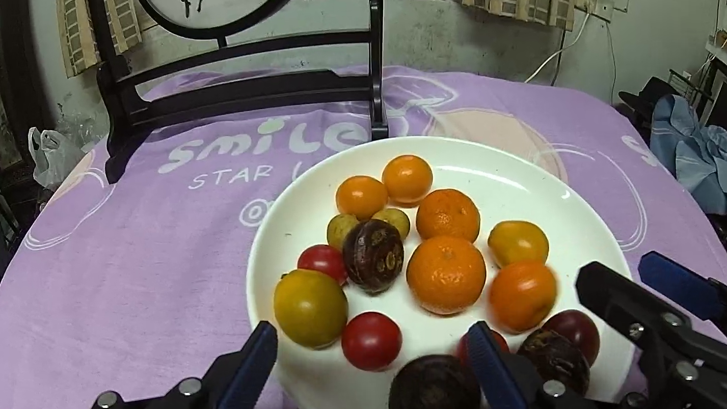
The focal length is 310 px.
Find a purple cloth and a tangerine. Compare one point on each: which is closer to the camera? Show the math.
Purple cloth: at (120, 292), depth ≈ 18.7 cm
Tangerine: at (446, 274), depth ≈ 16.2 cm
Depths: 16.2 < 18.7
Closer: tangerine
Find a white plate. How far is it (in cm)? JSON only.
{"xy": [344, 398], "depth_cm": 14.4}
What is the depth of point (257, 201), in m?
0.244
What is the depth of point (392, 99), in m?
0.376
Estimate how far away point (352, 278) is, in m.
0.179
